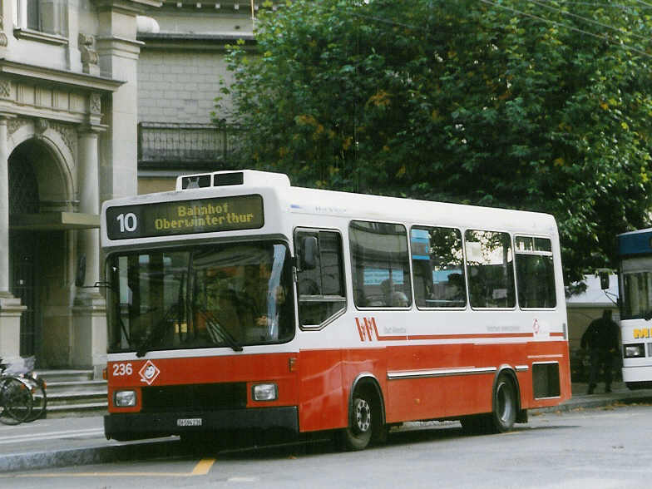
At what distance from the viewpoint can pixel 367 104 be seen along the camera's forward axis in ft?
83.7

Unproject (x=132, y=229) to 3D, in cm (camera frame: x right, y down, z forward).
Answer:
(-202, -16, 1368)

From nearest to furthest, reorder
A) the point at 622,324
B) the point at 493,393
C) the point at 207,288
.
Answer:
the point at 207,288
the point at 493,393
the point at 622,324

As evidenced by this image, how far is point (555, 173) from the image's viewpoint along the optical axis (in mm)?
23836

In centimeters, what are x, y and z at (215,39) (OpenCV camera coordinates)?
(-282, -525, 3359)

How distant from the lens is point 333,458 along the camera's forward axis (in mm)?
12994

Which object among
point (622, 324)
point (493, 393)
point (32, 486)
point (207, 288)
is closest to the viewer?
point (32, 486)

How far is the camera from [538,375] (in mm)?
17944

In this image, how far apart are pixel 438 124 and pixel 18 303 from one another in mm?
8387

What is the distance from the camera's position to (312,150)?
89.6ft

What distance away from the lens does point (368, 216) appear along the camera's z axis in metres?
14.4

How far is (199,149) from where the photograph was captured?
3234 cm

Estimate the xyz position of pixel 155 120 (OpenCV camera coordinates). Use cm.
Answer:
(-436, -318, 3357)

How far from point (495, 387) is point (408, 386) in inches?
88.9

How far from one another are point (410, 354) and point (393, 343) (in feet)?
1.36

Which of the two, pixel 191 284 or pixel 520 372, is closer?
pixel 191 284

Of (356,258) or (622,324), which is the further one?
(622,324)

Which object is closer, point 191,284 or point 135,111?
point 191,284

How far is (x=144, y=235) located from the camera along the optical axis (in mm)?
13579

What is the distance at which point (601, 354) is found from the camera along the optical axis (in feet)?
89.1

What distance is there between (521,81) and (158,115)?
12706 mm

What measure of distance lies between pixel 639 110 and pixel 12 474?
15.4 metres

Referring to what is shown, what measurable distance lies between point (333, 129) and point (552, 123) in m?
5.13
